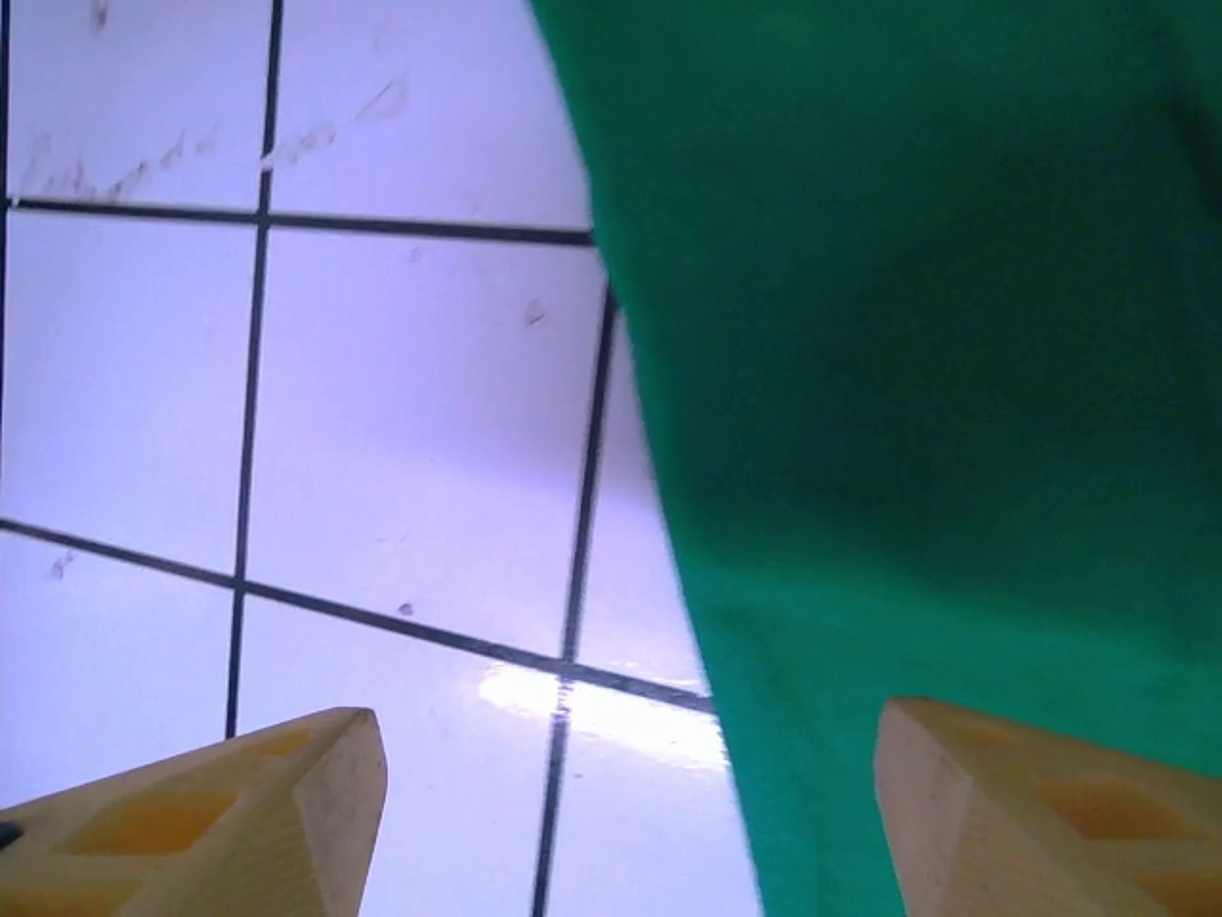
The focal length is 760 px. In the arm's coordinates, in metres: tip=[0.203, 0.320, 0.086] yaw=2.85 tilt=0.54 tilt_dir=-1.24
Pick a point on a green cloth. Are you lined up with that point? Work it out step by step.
Green cloth: at (909, 237)
Going straight down, the gripper lands at: (739, 611)
Offset right in the picture ≈ 0.035 m
Offset up in the picture ≈ 0.075 m
Picture right, in the arm's axes = (cos(yaw), sin(yaw)) = (cos(2.85), sin(2.85)) = (-0.958, 0.287)
Picture up, in the arm's axes = (-sin(yaw), cos(yaw)) = (-0.287, -0.958)
Move = offset right × picture right + offset up × picture up = 0.035 × (-0.958, 0.287) + 0.075 × (-0.287, -0.958) = (-0.055, -0.062) m
Goal = tip + move = (0.203, 0.320) + (-0.055, -0.062) = (0.148, 0.258) m
Distance to move = √((-0.055)² + (-0.062)²) = 0.083 m
Lined up (within 0.02 m)? 0.083 ≥ 0.02, so no
